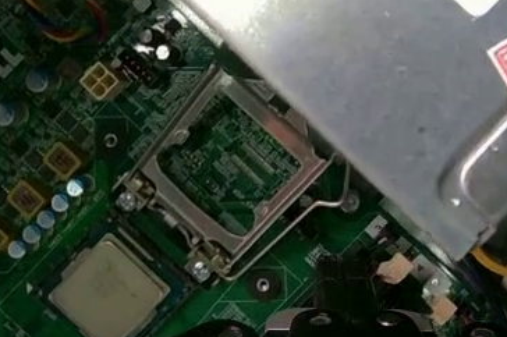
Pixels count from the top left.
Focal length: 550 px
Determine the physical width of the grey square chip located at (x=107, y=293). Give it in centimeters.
The grey square chip located at (x=107, y=293): about 3.4 cm.
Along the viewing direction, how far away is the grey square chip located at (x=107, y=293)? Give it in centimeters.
It's roughly 19.5 cm from the lens.
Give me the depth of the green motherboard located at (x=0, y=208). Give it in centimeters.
19.9 cm or so.
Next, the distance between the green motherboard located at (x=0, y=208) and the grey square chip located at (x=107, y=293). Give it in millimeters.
My estimate is 51 mm.
